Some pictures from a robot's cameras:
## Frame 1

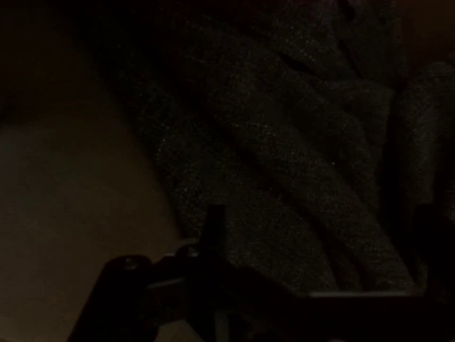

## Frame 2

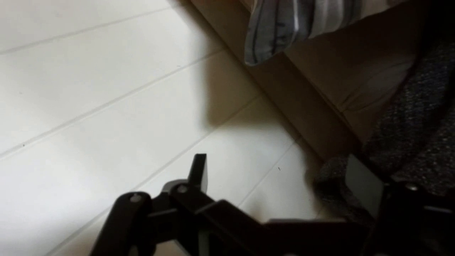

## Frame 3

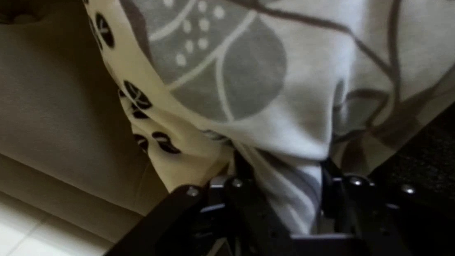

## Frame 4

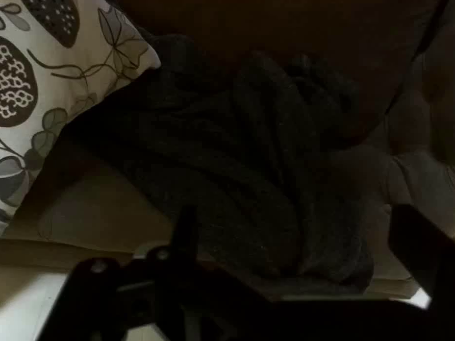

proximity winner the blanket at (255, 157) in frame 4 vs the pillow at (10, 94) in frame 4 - The pillow
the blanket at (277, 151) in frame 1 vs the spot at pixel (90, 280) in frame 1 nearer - The spot at pixel (90, 280) in frame 1
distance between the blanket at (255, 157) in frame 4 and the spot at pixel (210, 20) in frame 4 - 10.3 in
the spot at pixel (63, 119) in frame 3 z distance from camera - 9.3 in
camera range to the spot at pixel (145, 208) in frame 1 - 8.6 in
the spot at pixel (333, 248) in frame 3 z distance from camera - 3.6 in
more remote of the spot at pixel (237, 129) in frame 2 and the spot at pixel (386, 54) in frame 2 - The spot at pixel (237, 129) in frame 2
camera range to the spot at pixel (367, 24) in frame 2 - 9.1 in
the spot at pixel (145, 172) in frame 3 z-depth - 9.5 in
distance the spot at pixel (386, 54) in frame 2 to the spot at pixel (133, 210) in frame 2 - 9.6 in
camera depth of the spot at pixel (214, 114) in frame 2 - 12.8 in
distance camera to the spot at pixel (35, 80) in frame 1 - 8.6 in
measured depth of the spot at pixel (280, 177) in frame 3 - 5.0 in
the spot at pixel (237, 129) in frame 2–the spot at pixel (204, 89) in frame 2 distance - 2.7 in
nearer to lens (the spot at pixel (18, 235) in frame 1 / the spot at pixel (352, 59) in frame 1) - The spot at pixel (18, 235) in frame 1
